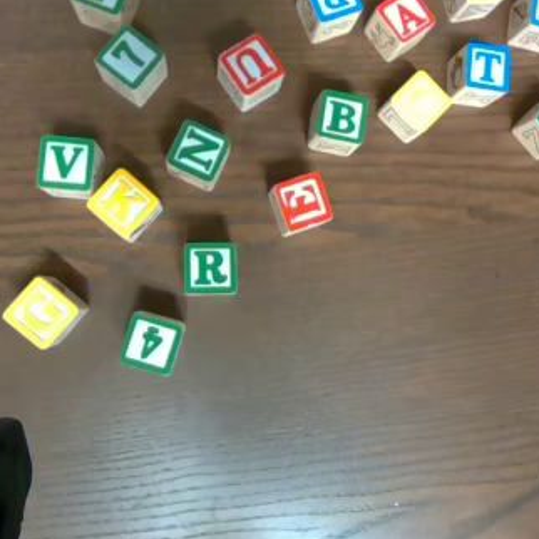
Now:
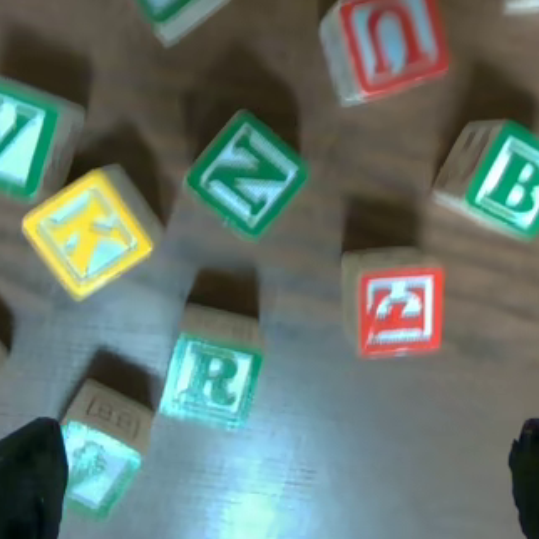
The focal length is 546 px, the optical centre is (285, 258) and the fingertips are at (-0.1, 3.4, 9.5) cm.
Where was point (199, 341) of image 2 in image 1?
[196, 248]
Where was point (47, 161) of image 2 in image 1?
[93, 171]
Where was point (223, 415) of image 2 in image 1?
[222, 290]
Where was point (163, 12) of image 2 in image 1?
[135, 82]
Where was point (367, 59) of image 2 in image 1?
[242, 78]
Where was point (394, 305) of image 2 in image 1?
[298, 198]
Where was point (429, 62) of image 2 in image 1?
[274, 70]
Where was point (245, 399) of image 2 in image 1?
[232, 277]
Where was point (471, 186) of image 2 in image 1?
[317, 126]
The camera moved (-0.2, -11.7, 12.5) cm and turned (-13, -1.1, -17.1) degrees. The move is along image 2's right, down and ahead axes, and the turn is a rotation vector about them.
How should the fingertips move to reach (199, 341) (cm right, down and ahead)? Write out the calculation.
In image 1: (196, 248)
Lens distortion: small
Without the rotation = (196, 248) rotated by (13, 1.1, 17.1) degrees = (230, 98)
Shift in y = 98 - 341 = -243 px
Pixels from centre = 98 - 258 = -160 px
Depth = (focal length * move down - pixels from centre * move ahead) / shift = (546 * (-11.7) - (-160) * 12.5) / (-243) = (-6388.2 - (-2000)) / (-243) = -4388.2 / (-243) = 18.1 cm
Right of the camera = (x - centre x) * depth / focal length = (199 - 285) * 18.1 / 546 = -2.9 cm
Down from the camera = (y - centre y) * depth / focal length = (341 - 258) * 18.1 / 546 = 2.8 cm
Offset = (right, down, depth) - fingertips = (-2.9, 2.8, 18.1) - (-0.1, 3.4, 9.5) = (-2.8, -0.6, 8.6) cm
Would closing now pinch that exact spot? no
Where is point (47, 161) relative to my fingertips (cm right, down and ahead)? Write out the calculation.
In image 1: (93, 171)
Lens distortion: small
Without the rotation = (93, 171) rotated by (13, 1.1, 17.1) degrees = (146, -17)
Shift in y = -17 - 161 = -178 px
Pixels from centre = -17 - 258 = -275 px
Depth = (focal length * move down - pixels from centre * move ahead) / shift = (546 * (-11.7) - (-275) * 12.5) / (-178) = (-6388.2 - (-3437.5)) / (-178) = -2950.7 / (-178) = 16.6 cm
Right of the camera = (x - centre x) * depth / focal length = (47 - 285) * 16.6 / 546 = -7.2 cm
Down from the camera = (y - centre y) * depth / focal length = (161 - 258) * 16.6 / 546 = -2.9 cm
Offset = (right, down, depth) - fingertips = (-7.2, -2.9, 16.6) - (-0.1, 3.4, 9.5) = (-7.1, -6.3, 7.1) cm
Would closing now pinch that exact spot? no
